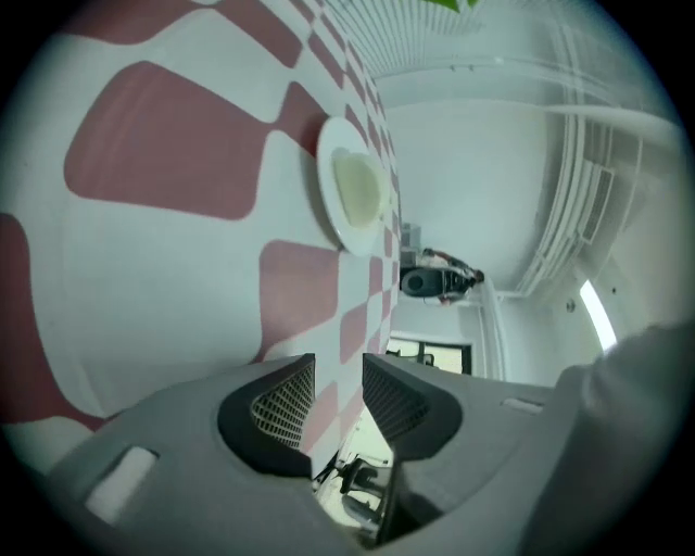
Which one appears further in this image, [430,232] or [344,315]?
[430,232]

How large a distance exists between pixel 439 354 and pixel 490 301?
1.33 meters

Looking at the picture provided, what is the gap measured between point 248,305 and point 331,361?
0.11m

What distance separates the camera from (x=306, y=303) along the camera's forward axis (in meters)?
0.12

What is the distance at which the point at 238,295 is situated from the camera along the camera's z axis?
0.07 metres

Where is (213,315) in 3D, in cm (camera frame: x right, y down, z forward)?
(-5.9, 1.7, 6.1)

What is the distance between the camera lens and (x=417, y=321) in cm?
303.5

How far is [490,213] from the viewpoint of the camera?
189.9 centimetres

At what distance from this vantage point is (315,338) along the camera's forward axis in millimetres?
130

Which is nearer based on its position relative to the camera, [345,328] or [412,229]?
[345,328]

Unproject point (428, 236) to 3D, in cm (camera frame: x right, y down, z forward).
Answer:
(145.0, -72.5, 255.1)

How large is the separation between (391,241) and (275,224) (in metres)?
0.33

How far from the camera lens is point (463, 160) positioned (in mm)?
1545

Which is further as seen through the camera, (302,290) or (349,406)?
(349,406)

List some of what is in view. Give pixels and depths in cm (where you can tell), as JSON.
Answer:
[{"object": "plate", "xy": [355, 238], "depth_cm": 16.9}, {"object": "checked table", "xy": [163, 142]}]

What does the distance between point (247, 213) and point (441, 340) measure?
337.7 centimetres

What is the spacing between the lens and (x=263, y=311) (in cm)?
8.6

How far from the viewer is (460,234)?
231.8 cm
